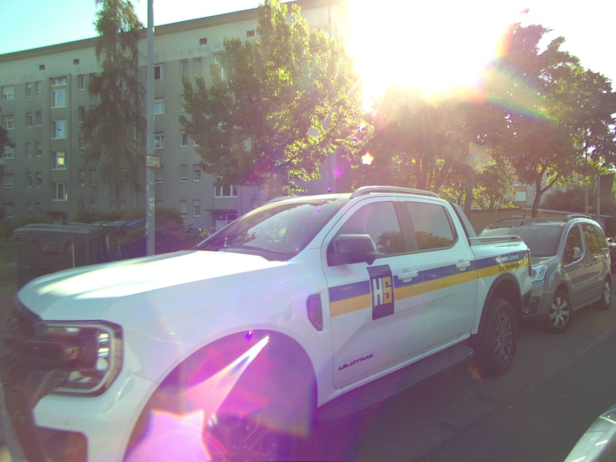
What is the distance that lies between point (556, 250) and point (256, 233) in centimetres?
544

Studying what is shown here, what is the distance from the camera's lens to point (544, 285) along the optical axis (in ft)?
17.6

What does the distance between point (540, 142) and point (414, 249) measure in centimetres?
1487

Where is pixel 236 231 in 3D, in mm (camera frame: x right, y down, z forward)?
(-594, 4, 3138)

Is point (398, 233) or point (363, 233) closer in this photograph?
point (363, 233)

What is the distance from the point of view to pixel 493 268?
3842mm

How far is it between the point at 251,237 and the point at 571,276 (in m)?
5.42

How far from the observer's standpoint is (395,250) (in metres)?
2.98

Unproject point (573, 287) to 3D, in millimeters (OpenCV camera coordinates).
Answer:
(4118, 846, 5988)

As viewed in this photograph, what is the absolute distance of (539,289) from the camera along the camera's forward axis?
17.7ft

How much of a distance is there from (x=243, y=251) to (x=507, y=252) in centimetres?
305

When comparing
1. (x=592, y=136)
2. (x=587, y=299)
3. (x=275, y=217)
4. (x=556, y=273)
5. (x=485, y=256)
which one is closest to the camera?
(x=275, y=217)

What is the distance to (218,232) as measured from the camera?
3510mm

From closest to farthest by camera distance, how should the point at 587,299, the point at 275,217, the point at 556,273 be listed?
the point at 275,217 < the point at 556,273 < the point at 587,299

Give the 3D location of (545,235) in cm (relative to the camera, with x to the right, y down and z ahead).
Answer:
(490, 9, 794)

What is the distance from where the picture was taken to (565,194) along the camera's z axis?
51.2 meters

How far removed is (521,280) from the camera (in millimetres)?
4378

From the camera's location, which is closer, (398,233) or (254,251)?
(254,251)

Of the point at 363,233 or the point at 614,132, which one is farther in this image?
the point at 614,132

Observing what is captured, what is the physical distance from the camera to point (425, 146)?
1955cm

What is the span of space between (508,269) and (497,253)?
0.72 ft

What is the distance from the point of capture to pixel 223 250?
2655 millimetres

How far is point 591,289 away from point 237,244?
21.3ft
